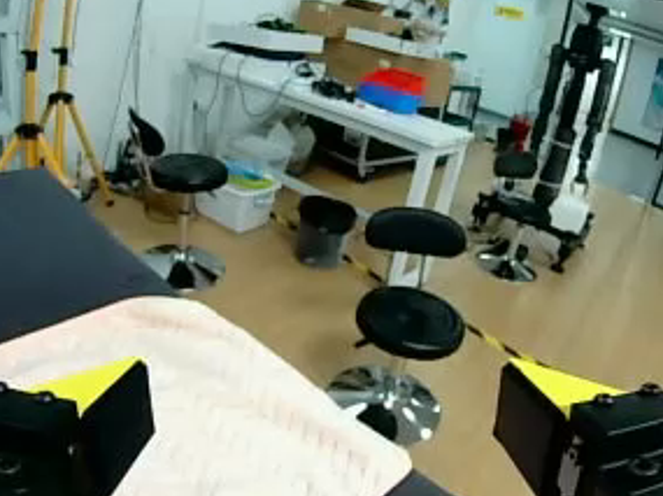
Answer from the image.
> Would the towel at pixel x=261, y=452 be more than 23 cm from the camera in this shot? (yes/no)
yes
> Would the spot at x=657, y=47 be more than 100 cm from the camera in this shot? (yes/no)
yes
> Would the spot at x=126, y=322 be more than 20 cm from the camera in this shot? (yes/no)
yes
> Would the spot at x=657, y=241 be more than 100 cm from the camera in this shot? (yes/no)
yes
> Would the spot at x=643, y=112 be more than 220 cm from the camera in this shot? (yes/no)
yes
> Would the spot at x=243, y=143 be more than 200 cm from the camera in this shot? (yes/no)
yes
